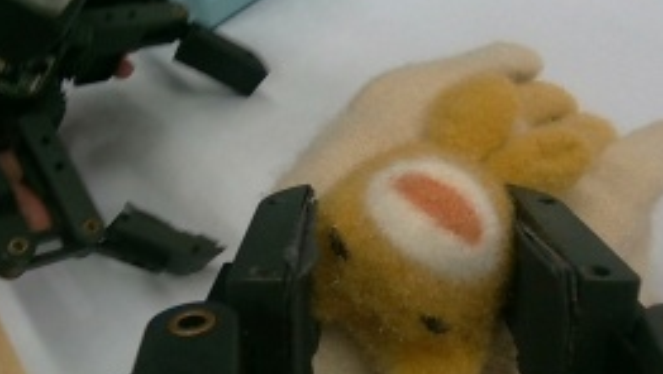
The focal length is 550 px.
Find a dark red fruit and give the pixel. Not in the image
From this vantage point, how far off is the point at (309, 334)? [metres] ~0.077 m
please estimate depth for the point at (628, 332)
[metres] ~0.067 m
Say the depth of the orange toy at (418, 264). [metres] ~0.072 m
